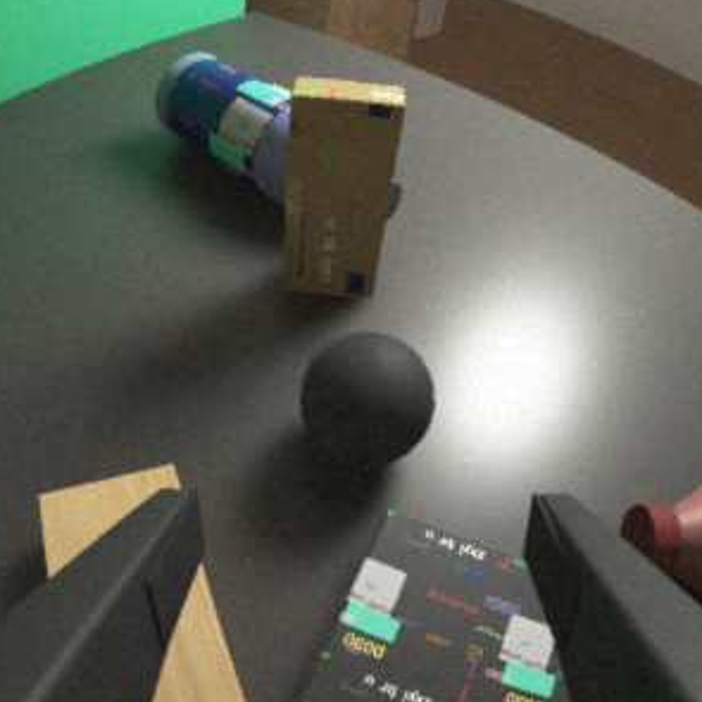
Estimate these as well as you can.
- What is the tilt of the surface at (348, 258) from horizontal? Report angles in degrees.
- 90 degrees
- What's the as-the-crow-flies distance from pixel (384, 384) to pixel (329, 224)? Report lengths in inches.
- 4.1 in
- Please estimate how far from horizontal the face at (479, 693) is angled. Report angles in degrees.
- 0 degrees
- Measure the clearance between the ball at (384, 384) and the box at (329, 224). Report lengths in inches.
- 2.4 in
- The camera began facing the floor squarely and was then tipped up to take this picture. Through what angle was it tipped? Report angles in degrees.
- 41 degrees
